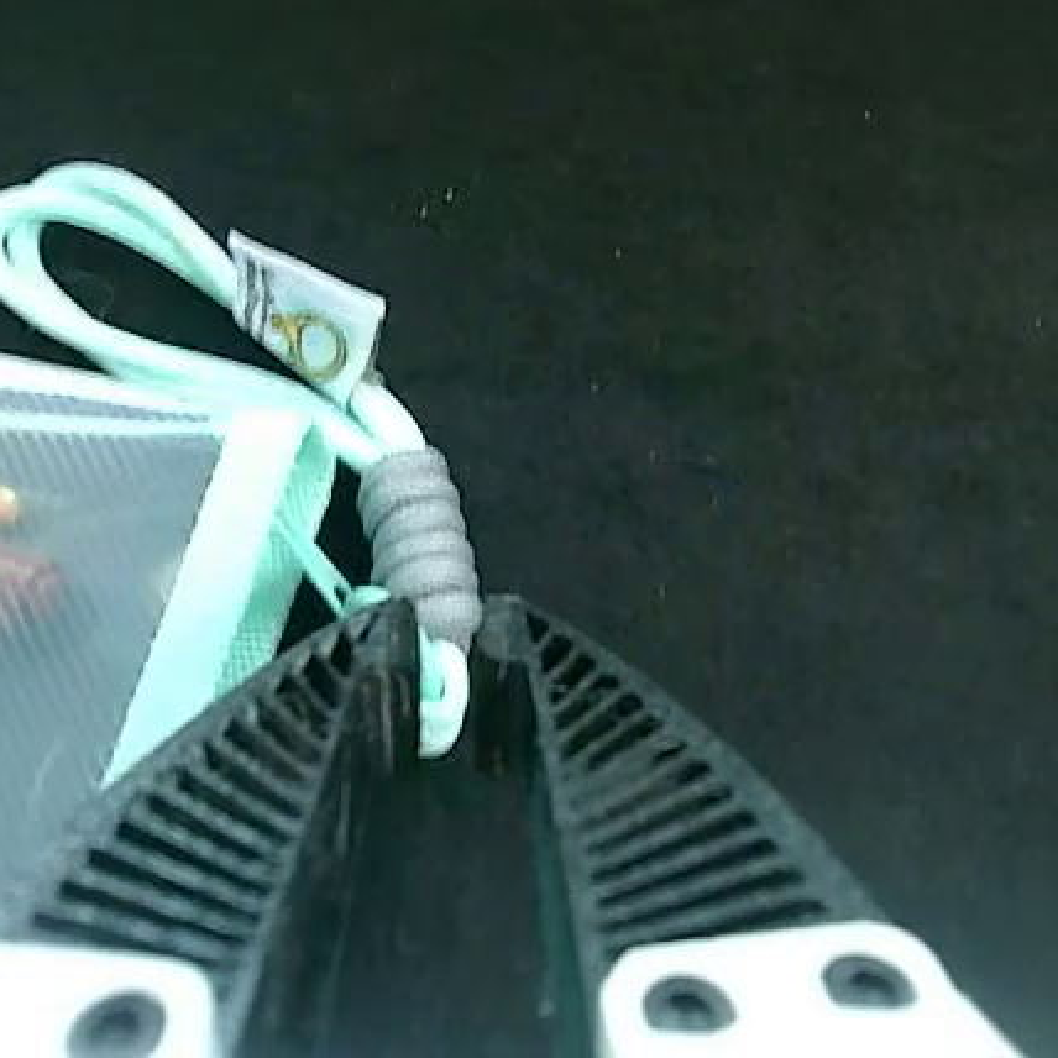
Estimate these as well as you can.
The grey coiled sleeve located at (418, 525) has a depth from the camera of 16.5 cm.
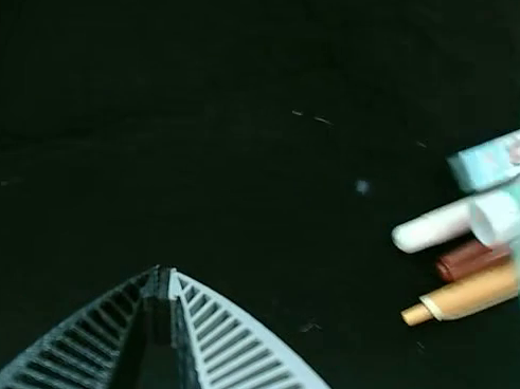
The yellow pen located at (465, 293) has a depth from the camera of 20.5 cm.
